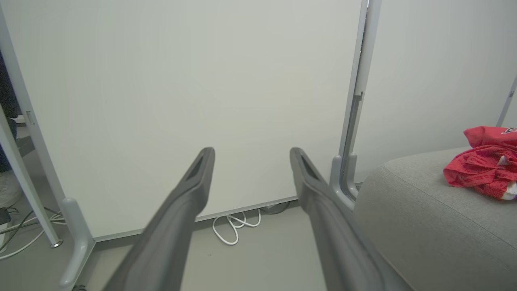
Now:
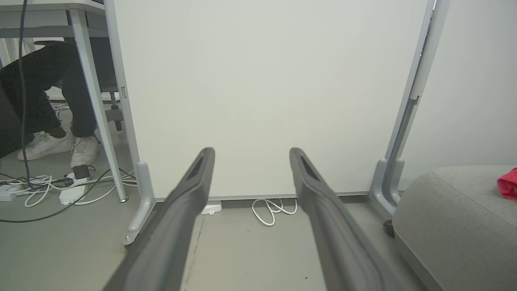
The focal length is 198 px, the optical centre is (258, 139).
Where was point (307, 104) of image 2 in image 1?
[256, 109]
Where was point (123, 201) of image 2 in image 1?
[56, 246]
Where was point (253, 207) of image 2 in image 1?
[213, 226]
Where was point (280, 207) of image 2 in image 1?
[243, 220]
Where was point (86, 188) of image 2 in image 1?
[6, 237]
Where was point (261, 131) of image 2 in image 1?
[210, 145]
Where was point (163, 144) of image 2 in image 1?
[92, 174]
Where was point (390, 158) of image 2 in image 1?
[344, 153]
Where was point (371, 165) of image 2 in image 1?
[327, 162]
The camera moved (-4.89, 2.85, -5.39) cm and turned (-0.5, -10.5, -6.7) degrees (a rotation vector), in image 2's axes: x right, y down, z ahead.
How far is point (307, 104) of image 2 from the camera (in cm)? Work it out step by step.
Match in image 1: (256, 109)
Lens distortion: small
Without the rotation = (256, 109) rotated by (0.5, 10.5, 6.7) degrees = (296, 109)
Disparity in x = 296 - 307 = -11 px
Pixels from centre = 296 - 258 = 38 px
Depth = (focal length · move right - pixels from centre · move ahead) / disparity = (198 · (-4.89) - 38 · (-5.39)) / (-11) = (-968.22 - (-204.82)) / (-11) = -763.4 / (-11) = 69.4 cm
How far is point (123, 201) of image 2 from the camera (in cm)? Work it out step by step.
Match in image 1: (56, 246)
Lens distortion: too large to triangulate
Depth ≈ 87.2 cm
